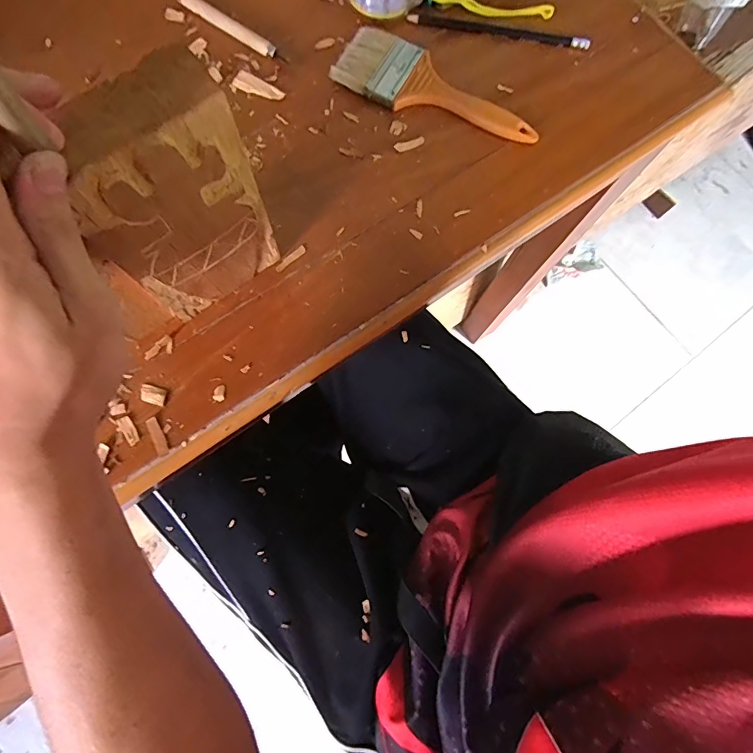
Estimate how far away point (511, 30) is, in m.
0.430
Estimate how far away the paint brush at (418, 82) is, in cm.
40.8
